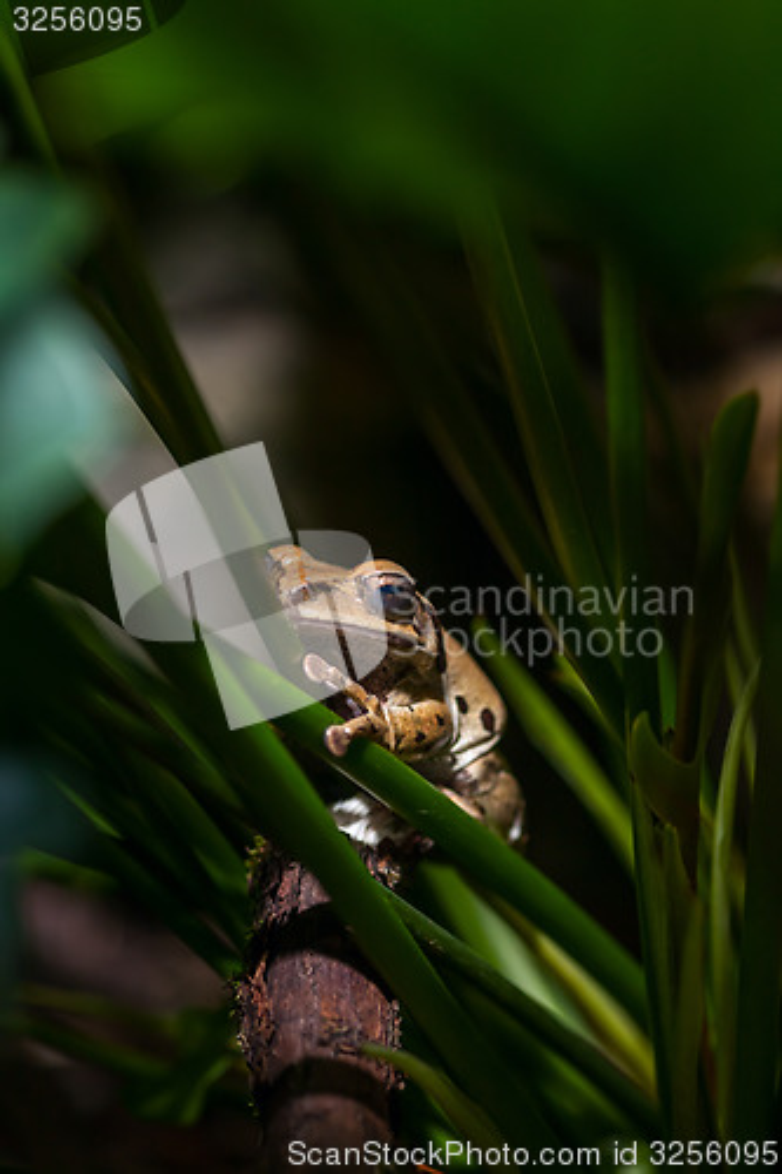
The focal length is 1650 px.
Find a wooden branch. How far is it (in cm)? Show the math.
Position in the image: (313, 1020)
Endpoints: (290, 860), (355, 1168)
Span in pixels = √((355 − 290)² + (1168 − 860)²) = 315 px
Physical span ≈ 5.1 cm
Distance = focal length × physical span ÷ span in pixels = 1650 × 5.1 ÷ 315 = 26.7 cm
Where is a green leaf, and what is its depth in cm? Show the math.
Position in the image: (628, 468)
Endpoints: (614, 261), (656, 726)
Span in pixels = √((656 − 614)² + (726 − 261)²) = 467 px
Physical span ≈ 7.8 cm
Distance = focal length × physical span ÷ span in pixels = 1650 × 7.8 ÷ 467 = 27.6 cm
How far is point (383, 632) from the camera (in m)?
0.298
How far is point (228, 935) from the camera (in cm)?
32.1
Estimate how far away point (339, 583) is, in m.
0.282
